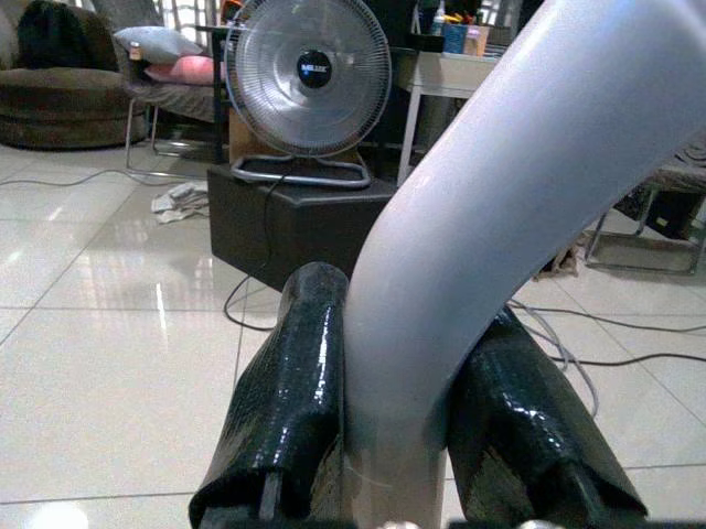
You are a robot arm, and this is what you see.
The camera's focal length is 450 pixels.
Question: How far from the camera would you say the spot at pixel x=423, y=498 is?
A) 3 in
B) 7 in
Answer: A

Question: Estimate the distance between the camera and the spot at pixel x=343, y=342.
A) 4 in
B) 3 in
Answer: B

Question: Work out how far the spot at pixel x=121, y=270 is from the camera's viewpoint.
A) 29 in
B) 47 in
Answer: B

Question: What is the depth value of the spot at pixel x=256, y=129?
A) 43 in
B) 130 in
C) 75 in
Answer: A

Question: How far does the spot at pixel x=414, y=283 sit from the spot at pixel x=423, y=498?
A) 3 in
B) 1 in
C) 2 in
D) 5 in
Answer: C

